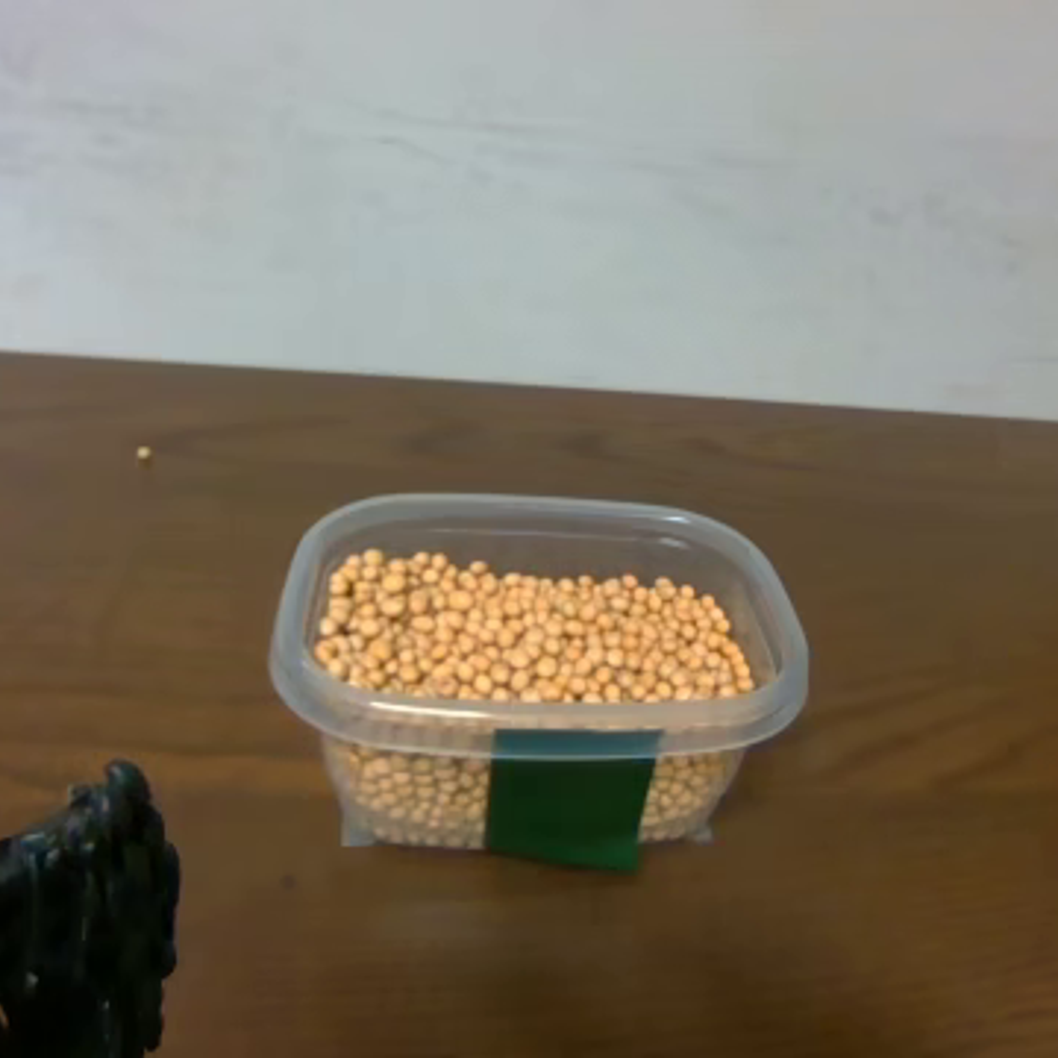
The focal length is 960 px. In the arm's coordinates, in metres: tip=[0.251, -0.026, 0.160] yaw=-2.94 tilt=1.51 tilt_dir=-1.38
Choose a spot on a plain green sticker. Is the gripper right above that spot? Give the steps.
Plain green sticker: pixel (571, 800)
Spot straight below the gripper: below the picture
Offset right in the picture: about -0.001 m
Offset up in the picture: about 0.138 m
Picture right, in the arm's axes = (cos(yaw), sin(yaw)) = (cos(-2.94), sin(-2.94)) = (-0.980, -0.200)
Picture up, in the arm's axes = (-sin(yaw), cos(yaw)) = (0.200, -0.980)
Move = offset right * picture right + offset up * picture up = -0.001 * (-0.980, -0.200) + 0.138 * (0.200, -0.980) = (0.029, -0.135) m
Goal = tip + move = (0.251, -0.026) + (0.029, -0.135) = (0.280, -0.161) m
Distance to move = sqrt(0.029^2 + (-0.135)^2) = 0.138 m
Lined up (within 0.02 m)? 0.138 >= 0.02, so no
